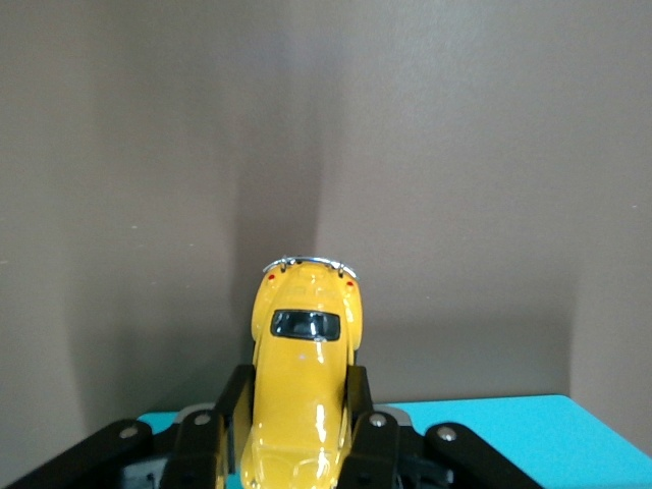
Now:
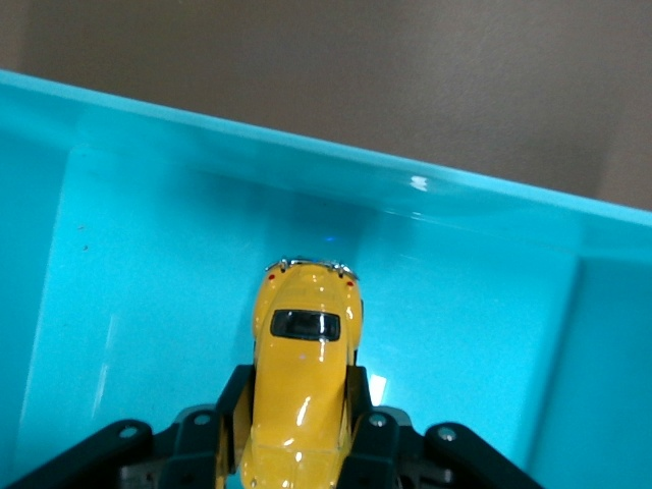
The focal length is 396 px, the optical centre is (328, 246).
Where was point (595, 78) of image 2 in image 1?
[547, 266]
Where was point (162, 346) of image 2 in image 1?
out of view
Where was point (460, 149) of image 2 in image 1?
[450, 347]
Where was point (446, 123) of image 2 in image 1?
[434, 331]
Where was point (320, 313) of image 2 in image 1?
moved
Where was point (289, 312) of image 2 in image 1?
moved
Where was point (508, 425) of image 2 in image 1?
out of view
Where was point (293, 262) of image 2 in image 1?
moved
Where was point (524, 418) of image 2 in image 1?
out of view
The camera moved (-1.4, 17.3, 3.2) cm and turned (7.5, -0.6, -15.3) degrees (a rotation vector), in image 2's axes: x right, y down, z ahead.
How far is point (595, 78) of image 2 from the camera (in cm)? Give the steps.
Match in image 1: (547, 266)
Lens distortion: small
Corrected for the turn = (547, 266) rotated by (-7.5, 0.6, 15.3) degrees = (538, 378)
Disparity in y = 378 - 78 = 300 px
Pixels from centre = 378 - 246 = 132 px
Depth = (focal length × move down - pixels from centre × move ahead) / disparity = (396 × 17.3 - 132 × 3.2) / 300 = (6850.8 - 422.4) / 300 = 6428.4 / 300 = 21.4 cm
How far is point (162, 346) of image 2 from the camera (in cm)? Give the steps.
Match in image 1: out of view, so can't triangulate
Depth ≈ 22.7 cm
